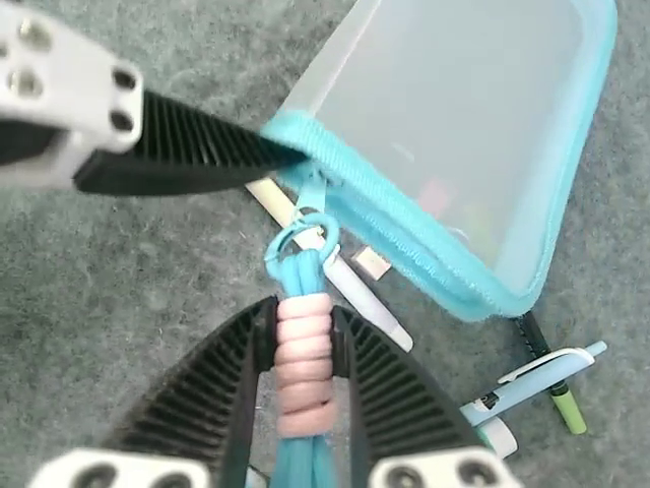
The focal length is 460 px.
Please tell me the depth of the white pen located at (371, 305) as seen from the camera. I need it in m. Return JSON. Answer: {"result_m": 0.237}
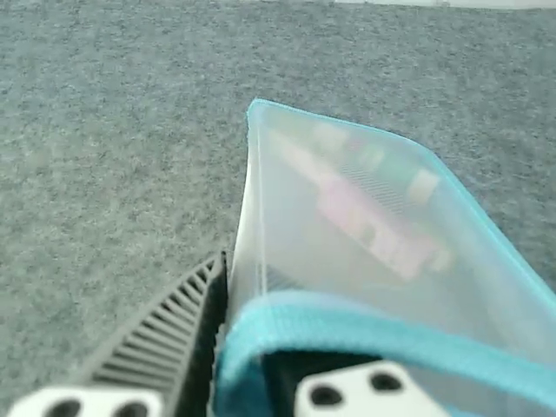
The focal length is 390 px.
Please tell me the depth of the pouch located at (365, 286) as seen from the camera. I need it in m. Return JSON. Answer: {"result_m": 0.177}
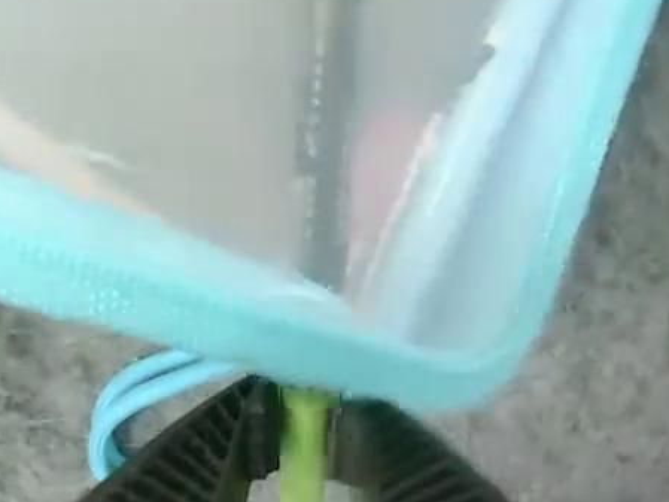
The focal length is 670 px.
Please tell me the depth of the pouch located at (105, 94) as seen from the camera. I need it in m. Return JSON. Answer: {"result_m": 0.186}
